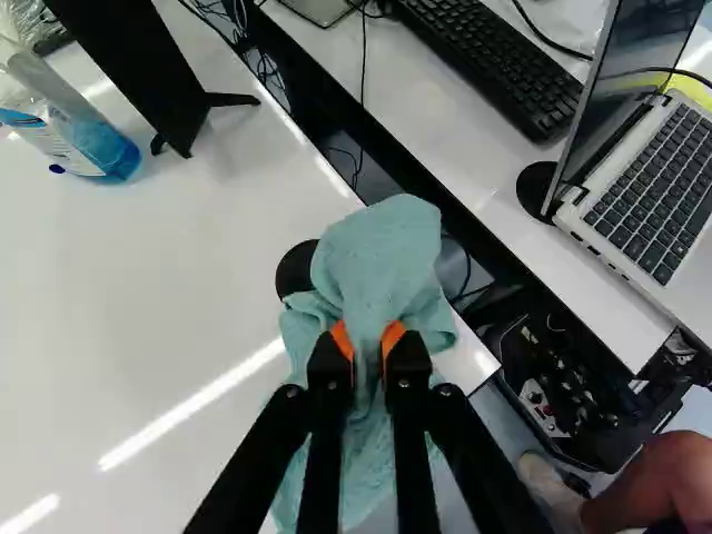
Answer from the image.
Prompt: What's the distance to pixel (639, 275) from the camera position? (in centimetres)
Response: Somewhere near 26.3 cm.

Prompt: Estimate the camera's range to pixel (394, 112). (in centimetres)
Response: 35.0 cm.

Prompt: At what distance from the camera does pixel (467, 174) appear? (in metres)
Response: Close to 0.322 m.

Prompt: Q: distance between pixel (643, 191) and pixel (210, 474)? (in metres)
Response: About 0.531 m, straight-line.

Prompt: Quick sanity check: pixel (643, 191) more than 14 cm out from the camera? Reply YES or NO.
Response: YES

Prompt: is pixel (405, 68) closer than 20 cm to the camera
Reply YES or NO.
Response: NO

